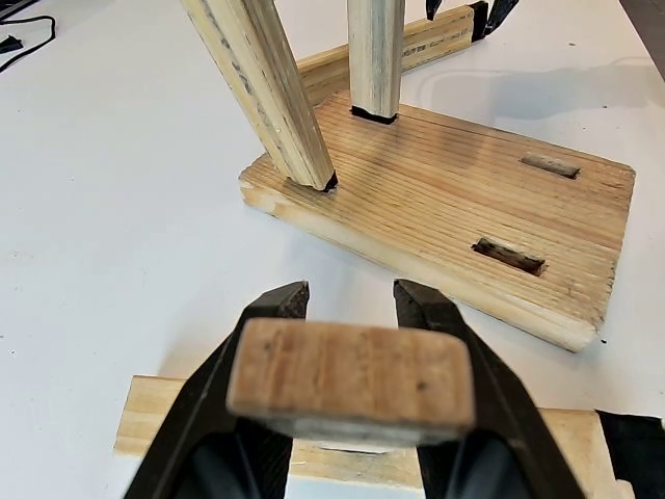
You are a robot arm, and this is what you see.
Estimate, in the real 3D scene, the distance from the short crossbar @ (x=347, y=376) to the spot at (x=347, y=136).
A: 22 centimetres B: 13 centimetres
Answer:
A: 22 centimetres
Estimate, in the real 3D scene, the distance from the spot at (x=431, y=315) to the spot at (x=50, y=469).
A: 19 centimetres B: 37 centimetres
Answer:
A: 19 centimetres
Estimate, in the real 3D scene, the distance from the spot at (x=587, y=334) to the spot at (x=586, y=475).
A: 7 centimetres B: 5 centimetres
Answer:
A: 7 centimetres
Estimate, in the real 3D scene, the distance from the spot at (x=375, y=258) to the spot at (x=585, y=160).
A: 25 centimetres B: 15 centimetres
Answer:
B: 15 centimetres
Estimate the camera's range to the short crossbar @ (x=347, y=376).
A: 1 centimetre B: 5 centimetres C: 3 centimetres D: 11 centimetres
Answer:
B: 5 centimetres
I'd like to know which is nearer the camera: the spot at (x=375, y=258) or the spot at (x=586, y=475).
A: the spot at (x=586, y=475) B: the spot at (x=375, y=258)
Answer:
A: the spot at (x=586, y=475)
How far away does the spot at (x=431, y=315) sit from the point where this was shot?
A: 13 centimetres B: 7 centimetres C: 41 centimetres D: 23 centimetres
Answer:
B: 7 centimetres
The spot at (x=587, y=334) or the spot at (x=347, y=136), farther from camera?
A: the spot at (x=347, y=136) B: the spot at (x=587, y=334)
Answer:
A: the spot at (x=347, y=136)
